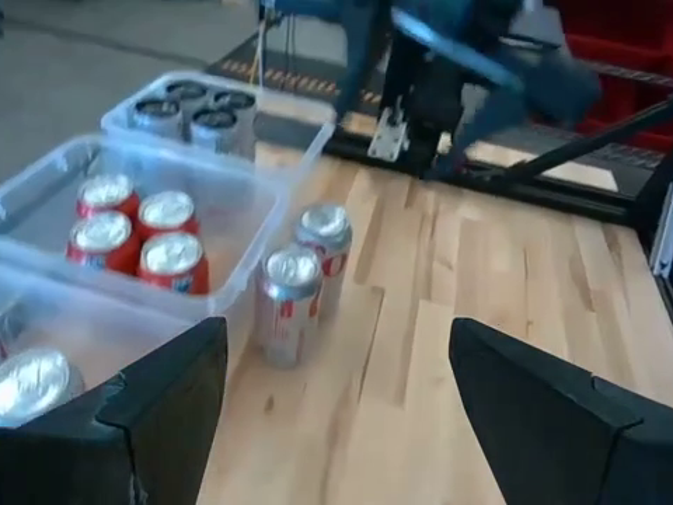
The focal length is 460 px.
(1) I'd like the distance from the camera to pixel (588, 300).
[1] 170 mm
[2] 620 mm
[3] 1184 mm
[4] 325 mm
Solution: [2]
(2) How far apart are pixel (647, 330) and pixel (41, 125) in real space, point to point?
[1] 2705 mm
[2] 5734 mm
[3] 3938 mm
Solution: [1]
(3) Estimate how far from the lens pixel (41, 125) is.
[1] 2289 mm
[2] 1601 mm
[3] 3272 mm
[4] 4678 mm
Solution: [1]
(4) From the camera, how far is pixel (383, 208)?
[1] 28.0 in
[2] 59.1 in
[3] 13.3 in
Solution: [1]
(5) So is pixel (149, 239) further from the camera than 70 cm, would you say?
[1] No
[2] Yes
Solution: [1]
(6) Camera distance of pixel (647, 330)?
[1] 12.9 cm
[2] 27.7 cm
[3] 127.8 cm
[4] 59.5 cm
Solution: [4]
